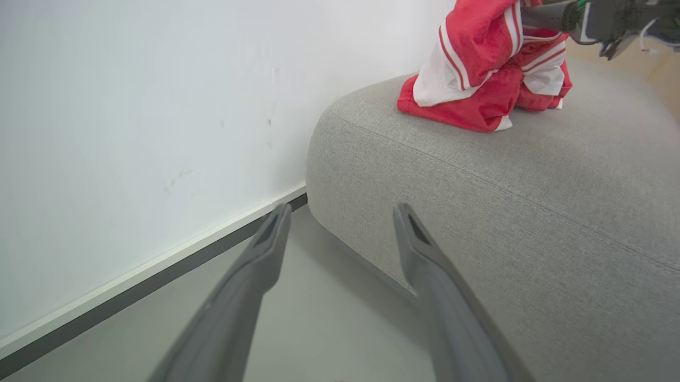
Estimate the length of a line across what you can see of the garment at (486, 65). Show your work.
True size ≈ 18.6 cm
Opposite edges: (423, 65), (566, 65)
Apparent size = 566 − 423 = 143 px
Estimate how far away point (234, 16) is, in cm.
37.2
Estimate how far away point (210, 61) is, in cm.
37.8
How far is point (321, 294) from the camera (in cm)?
50.7
